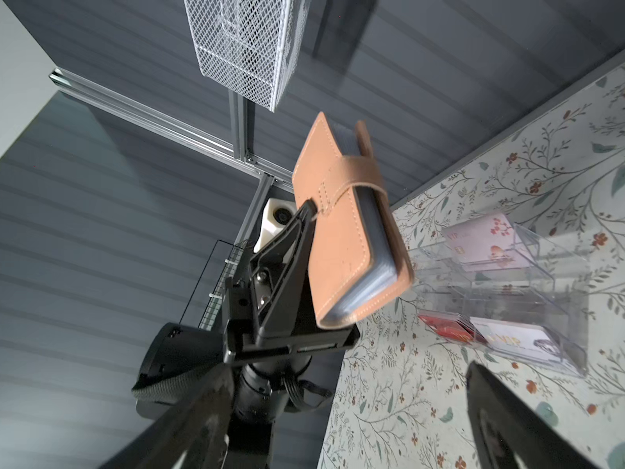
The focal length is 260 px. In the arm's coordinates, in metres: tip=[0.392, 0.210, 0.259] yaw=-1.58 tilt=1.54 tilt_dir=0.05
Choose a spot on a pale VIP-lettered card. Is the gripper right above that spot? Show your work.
Pale VIP-lettered card: pixel (513, 337)
Going straight down, the gripper lands: right of the picture
Gap right in the picture ≈ -0.039 m
Gap up in the picture ≈ 0.122 m
Picture right, in the arm's axes = (cos(yaw), sin(yaw)) = (cos(-1.58), sin(-1.58)) = (-0.009, -1.000)
Picture up, in the arm's axes = (-sin(yaw), cos(yaw)) = (1.000, -0.009)
Move = gap right × picture right + gap up × picture up = -0.039 × (-0.009, -1.000) + 0.122 × (1.000, -0.009) = (0.122, 0.038) m
Goal = tip + move = (0.392, 0.210) + (0.122, 0.038) = (0.514, 0.248) m
Distance to move = √(0.122² + 0.038²) = 0.128 m
Lined up (within 0.02 m)? 0.128 ≥ 0.02, so no
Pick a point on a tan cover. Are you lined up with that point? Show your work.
Tan cover: pixel (341, 235)
Going straight down, the gripper lands: right of the picture
Gap right in the picture ≈ 0.018 m (measured in the arm's xy plane; from this camera angle, the point appears left of the landing spot)
Gap up in the picture ≈ 0.055 m
Picture right, in the arm's axes = (cos(yaw), sin(yaw)) = (cos(-1.58), sin(-1.58)) = (-0.009, -1.000)
Picture up, in the arm's axes = (-sin(yaw), cos(yaw)) = (1.000, -0.009)
Move = gap right × picture right + gap up × picture up = 0.018 × (-0.009, -1.000) + 0.055 × (1.000, -0.009) = (0.055, -0.018) m
Goal = tip + move = (0.392, 0.210) + (0.055, -0.018) = (0.447, 0.192) m
Distance to move = √(0.055² + (-0.018)²) = 0.058 m
Lined up (within 0.02 m)? 0.058 ≥ 0.02, so no
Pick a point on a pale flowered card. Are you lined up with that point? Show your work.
Pale flowered card: pixel (486, 243)
Going straight down, the gripper lands: right of the picture
Gap right in the picture ≈ 0.016 m (measured in the arm's xy plane; from this camera angle, the point appears left of the landing spot)
Gap up in the picture ≈ 0.166 m
Picture right, in the arm's axes = (cos(yaw), sin(yaw)) = (cos(-1.58), sin(-1.58)) = (-0.009, -1.000)
Picture up, in the arm's axes = (-sin(yaw), cos(yaw)) = (1.000, -0.009)
Move = gap right × picture right + gap up × picture up = 0.016 × (-0.009, -1.000) + 0.166 × (1.000, -0.009) = (0.166, -0.017) m
Goal = tip + move = (0.392, 0.210) + (0.166, -0.017) = (0.558, 0.193) m
Distance to move = √(0.166² + (-0.017)²) = 0.167 m
Lined up (within 0.02 m)? 0.167 ≥ 0.02, so no
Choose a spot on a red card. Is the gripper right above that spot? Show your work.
Red card: pixel (443, 326)
Going straight down, the gripper lands: right of the picture
Gap right in the picture ≈ -0.118 m
Gap up in the picture ≈ 0.193 m
Picture right, in the arm's axes = (cos(yaw), sin(yaw)) = (cos(-1.58), sin(-1.58)) = (-0.009, -1.000)
Picture up, in the arm's axes = (-sin(yaw), cos(yaw)) = (1.000, -0.009)
Move = gap right × picture right + gap up × picture up = -0.118 × (-0.009, -1.000) + 0.193 × (1.000, -0.009) = (0.194, 0.116) m
Goal = tip + move = (0.392, 0.210) + (0.194, 0.116) = (0.586, 0.326) m
Distance to move = √(0.194² + 0.116²) = 0.226 m
Lined up (within 0.02 m)? 0.226 ≥ 0.02, so no
